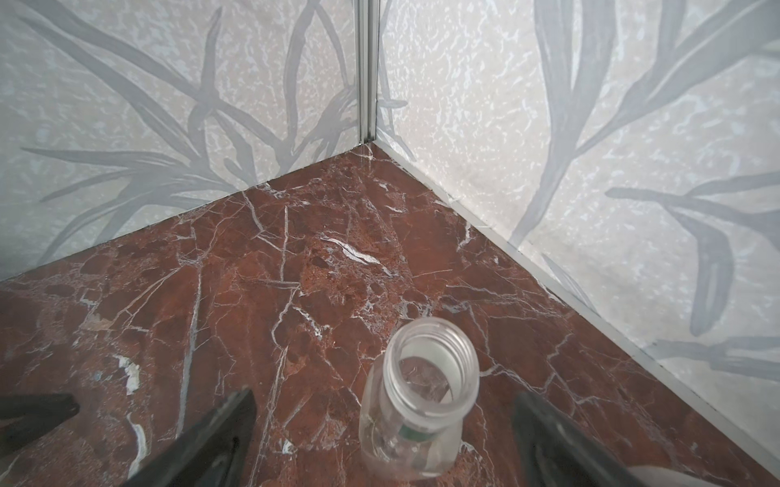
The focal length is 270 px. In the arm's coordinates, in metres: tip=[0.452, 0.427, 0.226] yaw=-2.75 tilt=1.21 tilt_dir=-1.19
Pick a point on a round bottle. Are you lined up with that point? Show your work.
Round bottle: pixel (421, 391)
Going straight down, the gripper lands at: (375, 472)
Error right in the image ≈ 0.017 m
Error up in the image ≈ 0.009 m
Image right, in the arm's axes = (cos(yaw), sin(yaw)) = (cos(-2.75), sin(-2.75)) = (-0.924, -0.382)
Image up, in the arm's axes = (-sin(yaw), cos(yaw)) = (0.382, -0.924)
Move = error right * image right + error up * image up = 0.017 * (-0.924, -0.382) + 0.009 * (0.382, -0.924) = (-0.012, -0.015) m
Target = tip + move = (0.452, 0.427) + (-0.012, -0.015) = (0.440, 0.412) m
Distance to move = sqrt((-0.012)^2 + (-0.015)^2) = 0.019 m
Lined up (within 0.02 m)? 0.019 < 0.02, so yes
